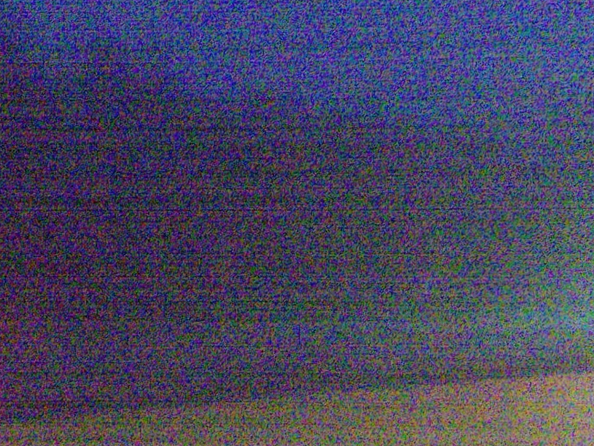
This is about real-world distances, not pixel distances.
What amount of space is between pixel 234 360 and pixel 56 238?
112ft

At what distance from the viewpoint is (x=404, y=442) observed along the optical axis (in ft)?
13.8

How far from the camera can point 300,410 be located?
3.82m

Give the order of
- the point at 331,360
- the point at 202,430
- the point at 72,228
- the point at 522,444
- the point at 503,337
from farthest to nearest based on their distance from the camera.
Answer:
the point at 72,228
the point at 503,337
the point at 331,360
the point at 522,444
the point at 202,430

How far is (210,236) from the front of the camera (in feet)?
148

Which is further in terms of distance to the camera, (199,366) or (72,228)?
(72,228)

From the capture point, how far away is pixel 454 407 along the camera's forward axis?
4.51 meters

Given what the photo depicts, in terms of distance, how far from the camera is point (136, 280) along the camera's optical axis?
39.8m

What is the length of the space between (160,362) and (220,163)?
59416 millimetres

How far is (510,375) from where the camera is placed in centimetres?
492

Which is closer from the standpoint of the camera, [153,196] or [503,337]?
[503,337]

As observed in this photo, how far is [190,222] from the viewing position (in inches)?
1748

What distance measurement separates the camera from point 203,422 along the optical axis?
11.3 ft

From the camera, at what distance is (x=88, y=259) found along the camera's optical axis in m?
38.3

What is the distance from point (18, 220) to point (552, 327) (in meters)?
33.3

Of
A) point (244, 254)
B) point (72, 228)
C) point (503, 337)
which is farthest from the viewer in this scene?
point (244, 254)

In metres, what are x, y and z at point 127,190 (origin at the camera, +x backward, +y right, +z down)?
(-47.20, -9.50, -1.83)

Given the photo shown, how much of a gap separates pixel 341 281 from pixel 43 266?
18.5m

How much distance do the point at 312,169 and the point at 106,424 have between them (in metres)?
51.8

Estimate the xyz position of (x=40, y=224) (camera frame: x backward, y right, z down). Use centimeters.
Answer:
(-3792, -1173, 3)

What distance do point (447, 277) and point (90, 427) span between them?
178 feet

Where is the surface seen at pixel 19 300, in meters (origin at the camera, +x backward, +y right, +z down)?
(-35.13, -11.85, 3.22)
